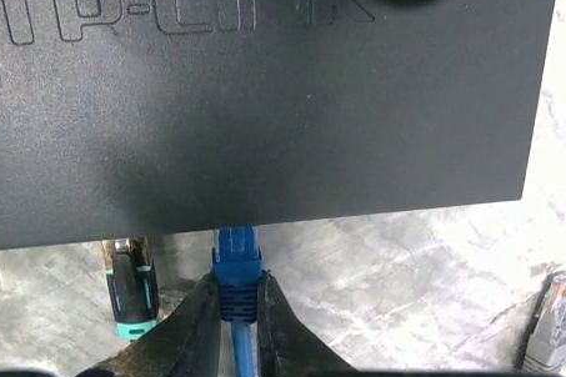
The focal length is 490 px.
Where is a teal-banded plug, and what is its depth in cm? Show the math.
Position in the image: (129, 292)
Endpoints: (108, 292), (156, 284)
Span in pixels = sqrt((156 - 108)^2 + (292 - 284)^2) = 49 px
Actual span ≈ 1.3 cm
Depth = focal length * actual span / span in pixels = 490 * 1.3 / 49 = 13.0 cm
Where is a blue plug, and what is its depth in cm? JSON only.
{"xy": [236, 251], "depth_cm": 13.4}
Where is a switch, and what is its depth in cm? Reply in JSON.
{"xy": [221, 99], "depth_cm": 10.6}
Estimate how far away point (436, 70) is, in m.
0.108
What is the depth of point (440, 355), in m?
0.174
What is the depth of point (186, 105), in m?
0.105
